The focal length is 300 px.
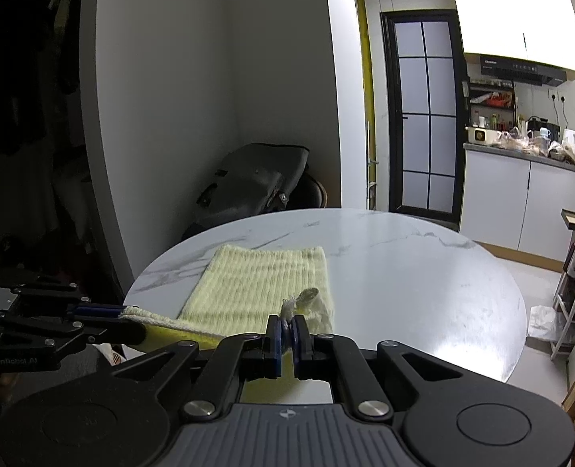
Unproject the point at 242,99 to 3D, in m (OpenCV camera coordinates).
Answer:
(-0.190, -0.570, 1.154)

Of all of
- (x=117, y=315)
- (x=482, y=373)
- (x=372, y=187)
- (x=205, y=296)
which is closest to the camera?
(x=117, y=315)

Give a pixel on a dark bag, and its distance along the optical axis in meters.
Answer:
[251,181], 0.979 meters

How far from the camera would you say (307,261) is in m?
0.426

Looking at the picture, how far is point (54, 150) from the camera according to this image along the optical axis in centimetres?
148.3

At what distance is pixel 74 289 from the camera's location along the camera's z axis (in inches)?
7.49

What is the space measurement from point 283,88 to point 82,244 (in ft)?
5.280

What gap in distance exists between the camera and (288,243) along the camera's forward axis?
0.506 meters

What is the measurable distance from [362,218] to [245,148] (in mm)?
658

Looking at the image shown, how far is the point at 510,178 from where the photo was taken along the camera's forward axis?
1.543 m

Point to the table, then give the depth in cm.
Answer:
[411, 269], 39.1 cm

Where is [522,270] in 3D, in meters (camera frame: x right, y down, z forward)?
(1.628, 0.227, 1.556)

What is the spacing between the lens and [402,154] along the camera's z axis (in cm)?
249.5

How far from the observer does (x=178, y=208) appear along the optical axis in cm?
105.6

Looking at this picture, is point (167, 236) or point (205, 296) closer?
point (205, 296)

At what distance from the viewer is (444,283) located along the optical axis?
34.8 cm

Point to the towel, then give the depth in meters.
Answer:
(259, 281), 0.385 meters

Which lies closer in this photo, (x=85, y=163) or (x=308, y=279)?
(x=308, y=279)

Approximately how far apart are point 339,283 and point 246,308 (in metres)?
0.124

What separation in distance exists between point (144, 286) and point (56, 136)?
1.869 metres
